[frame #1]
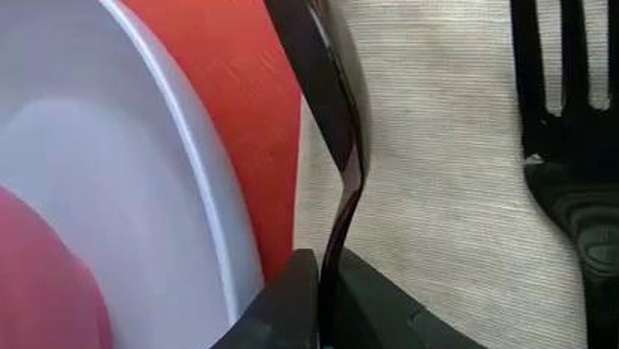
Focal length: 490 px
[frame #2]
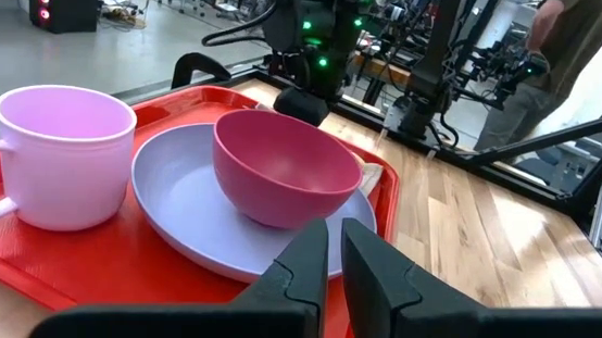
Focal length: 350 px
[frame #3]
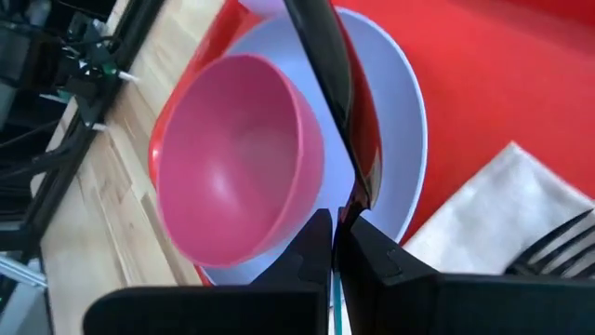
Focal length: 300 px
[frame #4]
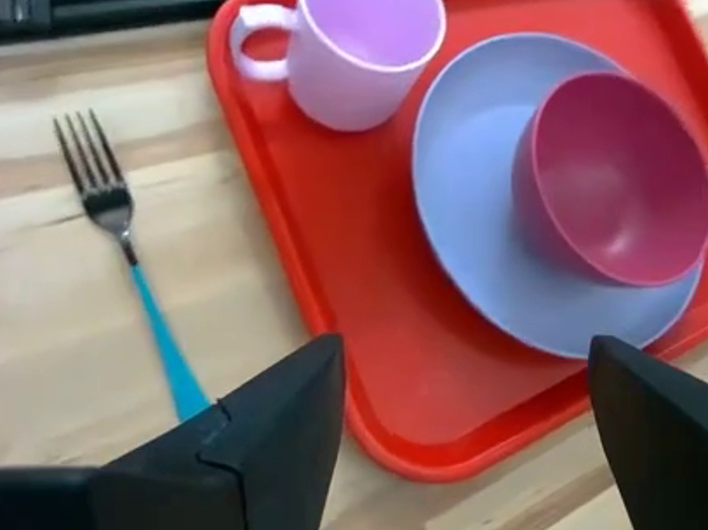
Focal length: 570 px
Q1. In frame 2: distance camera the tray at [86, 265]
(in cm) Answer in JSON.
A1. {"result_cm": 26.1}

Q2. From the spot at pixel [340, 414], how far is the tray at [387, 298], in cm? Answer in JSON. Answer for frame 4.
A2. {"result_cm": 27.9}

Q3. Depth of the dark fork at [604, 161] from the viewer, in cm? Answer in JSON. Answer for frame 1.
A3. {"result_cm": 9.4}

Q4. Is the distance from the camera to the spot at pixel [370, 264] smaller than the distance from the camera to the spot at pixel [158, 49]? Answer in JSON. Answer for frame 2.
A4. {"result": true}

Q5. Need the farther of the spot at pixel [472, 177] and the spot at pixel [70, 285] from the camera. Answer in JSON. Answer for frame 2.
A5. {"result": "spot at pixel [472, 177]"}

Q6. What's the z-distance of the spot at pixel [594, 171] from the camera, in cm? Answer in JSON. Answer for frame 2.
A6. {"result_cm": 65.6}

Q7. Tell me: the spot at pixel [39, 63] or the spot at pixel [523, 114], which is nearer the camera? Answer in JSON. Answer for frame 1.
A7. {"result": "spot at pixel [523, 114]"}

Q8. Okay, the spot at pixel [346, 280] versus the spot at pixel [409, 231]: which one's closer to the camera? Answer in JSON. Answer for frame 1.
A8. {"result": "spot at pixel [346, 280]"}

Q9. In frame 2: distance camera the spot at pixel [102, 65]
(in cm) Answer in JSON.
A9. {"result_cm": 268.4}

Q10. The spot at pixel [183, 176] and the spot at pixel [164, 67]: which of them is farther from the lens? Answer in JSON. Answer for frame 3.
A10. {"result": "spot at pixel [164, 67]"}

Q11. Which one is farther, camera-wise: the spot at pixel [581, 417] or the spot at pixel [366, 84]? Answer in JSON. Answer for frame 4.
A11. {"result": "spot at pixel [581, 417]"}

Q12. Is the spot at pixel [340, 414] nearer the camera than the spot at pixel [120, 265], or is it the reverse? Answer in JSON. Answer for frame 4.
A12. {"result": "spot at pixel [340, 414]"}

